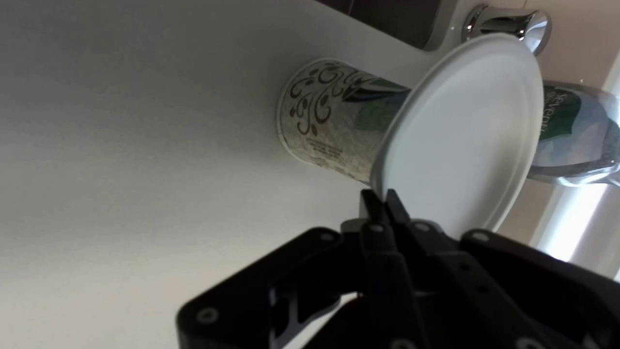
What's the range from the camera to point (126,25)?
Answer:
199 mm, roughly.
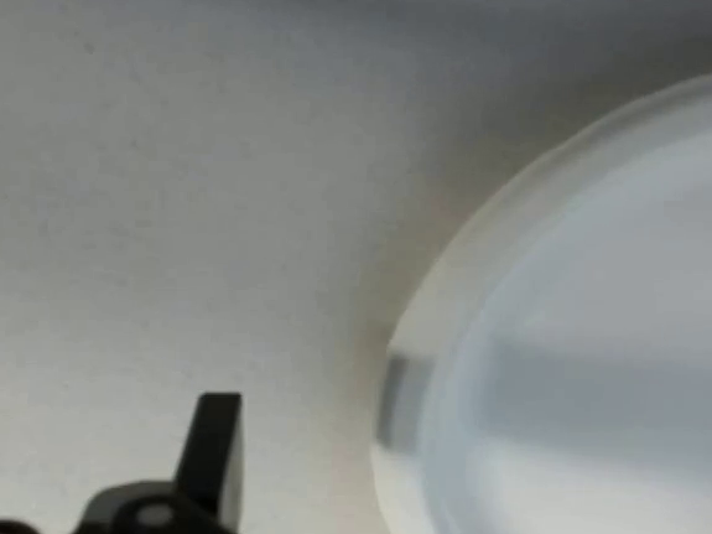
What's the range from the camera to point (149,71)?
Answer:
163 mm, roughly.
